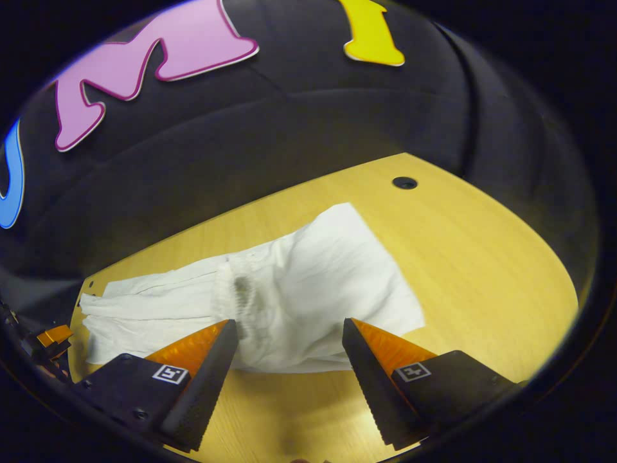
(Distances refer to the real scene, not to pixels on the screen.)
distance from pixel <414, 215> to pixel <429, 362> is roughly 301 millimetres
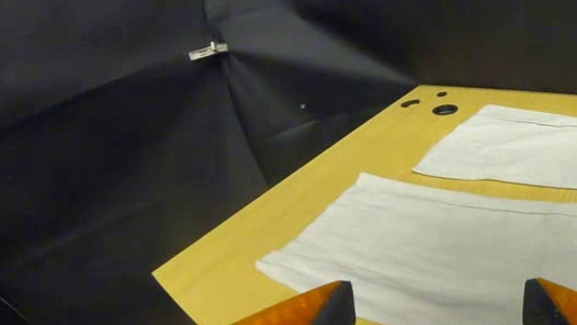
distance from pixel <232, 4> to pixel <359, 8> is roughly 349 millimetres
